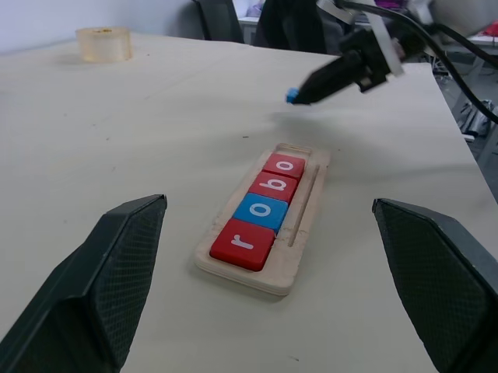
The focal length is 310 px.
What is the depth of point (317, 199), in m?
0.220
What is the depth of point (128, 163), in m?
0.260
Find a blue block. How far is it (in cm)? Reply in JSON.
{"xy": [263, 211], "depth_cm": 19.7}
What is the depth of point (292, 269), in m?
0.166
